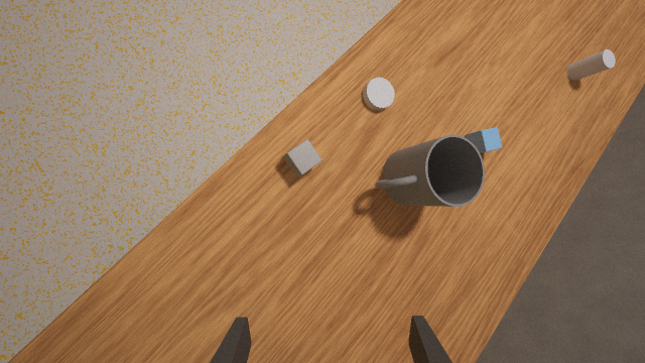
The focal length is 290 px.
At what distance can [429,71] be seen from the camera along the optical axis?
1.568 feet

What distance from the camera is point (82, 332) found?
0.315 m

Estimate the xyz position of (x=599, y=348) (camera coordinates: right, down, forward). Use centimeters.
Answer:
(56.8, 34.3, 58.8)

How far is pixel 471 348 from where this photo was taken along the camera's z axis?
466mm

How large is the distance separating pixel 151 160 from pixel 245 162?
0.819 m

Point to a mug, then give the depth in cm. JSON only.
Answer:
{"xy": [444, 169], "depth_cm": 42.9}

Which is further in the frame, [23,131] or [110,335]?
[23,131]

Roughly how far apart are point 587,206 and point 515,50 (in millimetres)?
610

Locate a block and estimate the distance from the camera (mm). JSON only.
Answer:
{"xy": [302, 158], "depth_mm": 368}

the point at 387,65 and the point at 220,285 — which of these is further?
the point at 387,65

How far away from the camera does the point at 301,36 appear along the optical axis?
1.221 meters

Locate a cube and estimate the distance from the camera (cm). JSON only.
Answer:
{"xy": [486, 139], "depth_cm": 45.9}

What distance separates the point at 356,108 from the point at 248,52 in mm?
893

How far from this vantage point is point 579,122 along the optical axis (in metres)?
0.581

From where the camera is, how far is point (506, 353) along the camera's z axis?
708mm

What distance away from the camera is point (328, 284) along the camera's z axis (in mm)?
402

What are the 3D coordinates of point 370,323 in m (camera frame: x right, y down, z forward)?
(0.070, 0.206, 0.417)

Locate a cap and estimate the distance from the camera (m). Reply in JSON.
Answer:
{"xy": [378, 94], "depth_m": 0.430}

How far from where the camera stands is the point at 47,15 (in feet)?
3.140

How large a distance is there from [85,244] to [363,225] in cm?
100.4

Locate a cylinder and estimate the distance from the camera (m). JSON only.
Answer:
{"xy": [591, 65], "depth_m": 0.541}
